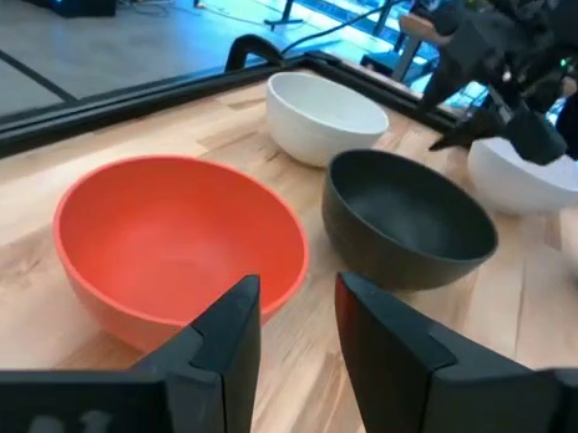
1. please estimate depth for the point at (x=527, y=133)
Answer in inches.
14.4
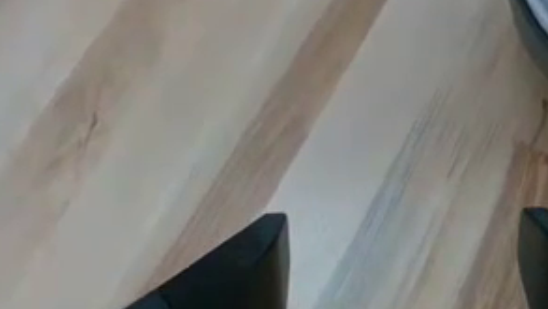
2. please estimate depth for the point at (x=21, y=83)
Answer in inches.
13.4
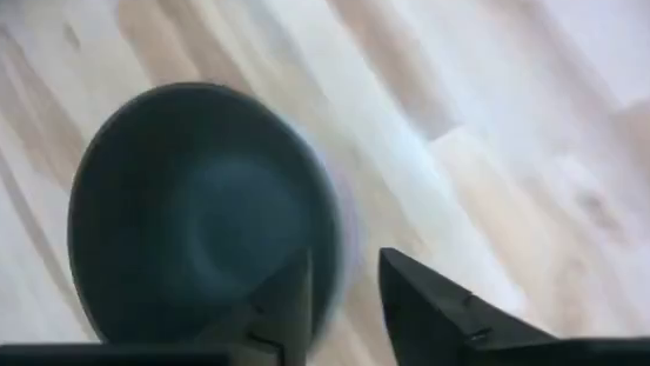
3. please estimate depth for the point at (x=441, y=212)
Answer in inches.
12.4
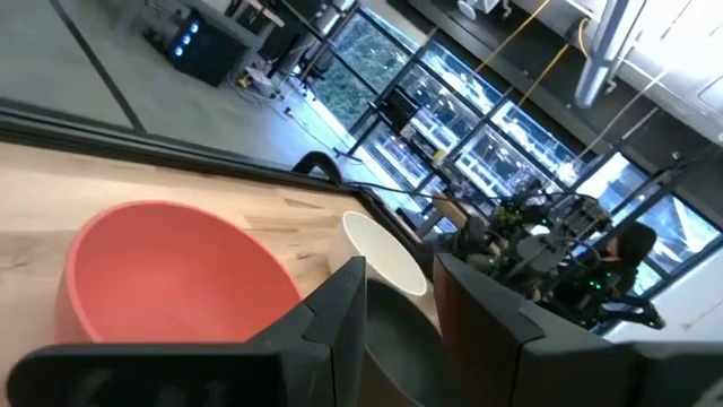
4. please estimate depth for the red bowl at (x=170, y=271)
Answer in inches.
10.5
